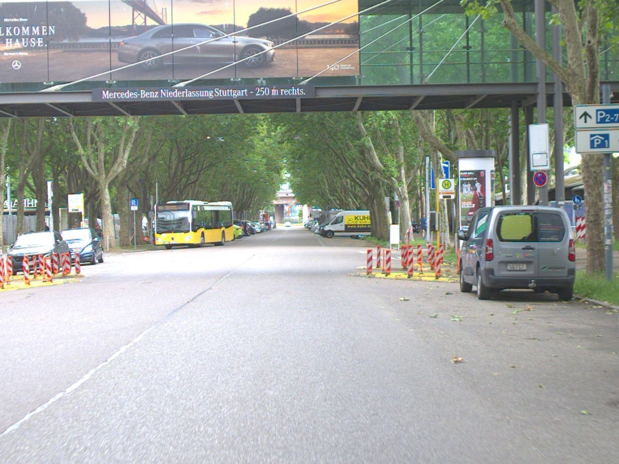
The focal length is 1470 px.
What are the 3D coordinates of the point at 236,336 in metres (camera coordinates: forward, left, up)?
(19.49, 0.96, -1.37)

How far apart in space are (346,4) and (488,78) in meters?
4.37

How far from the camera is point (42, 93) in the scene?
3991 centimetres

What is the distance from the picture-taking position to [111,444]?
10187 mm

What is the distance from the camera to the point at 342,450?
9.76 metres

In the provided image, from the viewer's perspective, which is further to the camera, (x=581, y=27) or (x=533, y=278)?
(x=581, y=27)

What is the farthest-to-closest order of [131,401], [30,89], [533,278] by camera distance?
[30,89], [533,278], [131,401]

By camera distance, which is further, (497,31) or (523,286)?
(497,31)

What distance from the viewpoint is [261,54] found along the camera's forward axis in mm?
40422

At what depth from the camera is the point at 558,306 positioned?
26.1 metres

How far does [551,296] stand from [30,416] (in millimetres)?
18648

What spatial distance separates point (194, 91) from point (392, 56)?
18.2 ft

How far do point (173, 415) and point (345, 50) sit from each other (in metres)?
29.6

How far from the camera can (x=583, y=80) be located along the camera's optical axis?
33.5 metres

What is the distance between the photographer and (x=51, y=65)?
40447 mm

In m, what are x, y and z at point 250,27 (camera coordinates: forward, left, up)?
(40.43, 1.62, 5.56)

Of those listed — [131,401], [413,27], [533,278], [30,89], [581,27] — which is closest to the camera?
[131,401]

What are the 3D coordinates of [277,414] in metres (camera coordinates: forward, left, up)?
(11.73, 0.25, -1.44)

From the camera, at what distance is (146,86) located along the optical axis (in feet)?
132

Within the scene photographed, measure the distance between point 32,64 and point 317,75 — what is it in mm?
7817

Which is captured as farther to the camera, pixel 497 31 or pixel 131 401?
pixel 497 31

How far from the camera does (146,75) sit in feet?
133

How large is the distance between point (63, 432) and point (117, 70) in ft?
100.0
